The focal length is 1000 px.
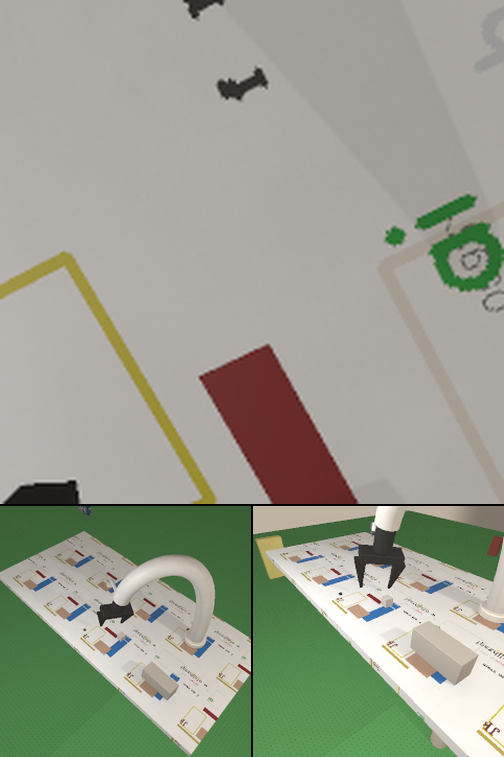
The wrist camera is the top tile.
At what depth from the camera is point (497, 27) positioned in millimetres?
158

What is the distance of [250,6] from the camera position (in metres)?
0.17

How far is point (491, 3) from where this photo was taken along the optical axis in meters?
0.16

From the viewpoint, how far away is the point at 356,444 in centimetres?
18.1

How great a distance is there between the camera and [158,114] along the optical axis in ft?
0.57
